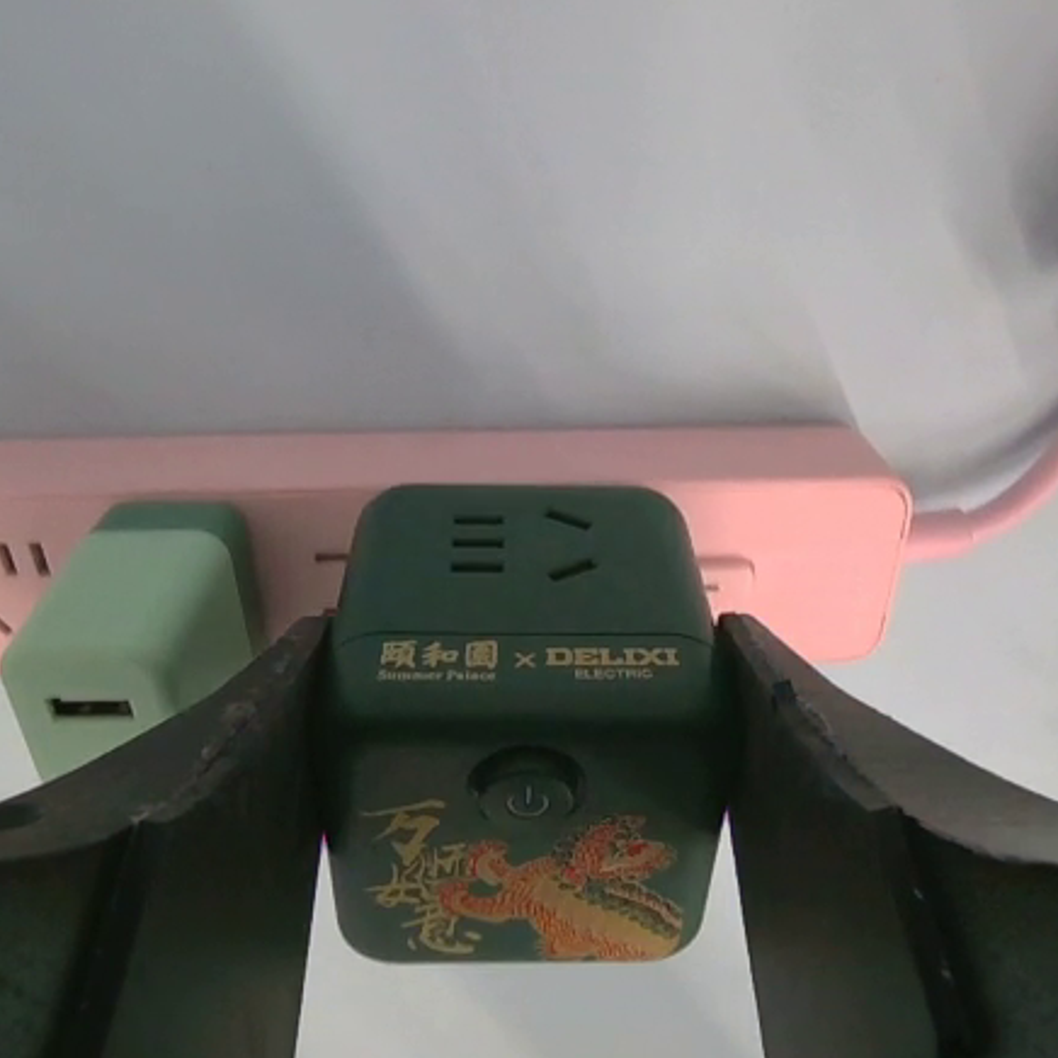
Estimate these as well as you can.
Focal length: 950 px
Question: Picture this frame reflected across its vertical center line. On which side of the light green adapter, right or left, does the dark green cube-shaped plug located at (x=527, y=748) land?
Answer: left

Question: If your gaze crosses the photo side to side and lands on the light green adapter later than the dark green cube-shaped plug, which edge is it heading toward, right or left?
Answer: left

